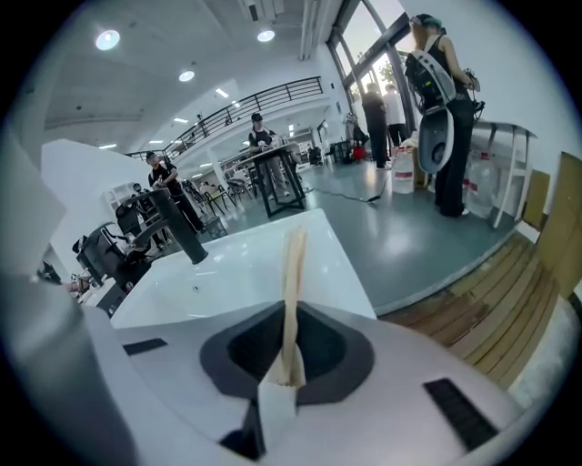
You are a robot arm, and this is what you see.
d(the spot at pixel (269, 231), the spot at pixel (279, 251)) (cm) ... 6.9
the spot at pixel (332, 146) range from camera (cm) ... 398.4
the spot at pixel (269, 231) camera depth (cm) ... 27.9
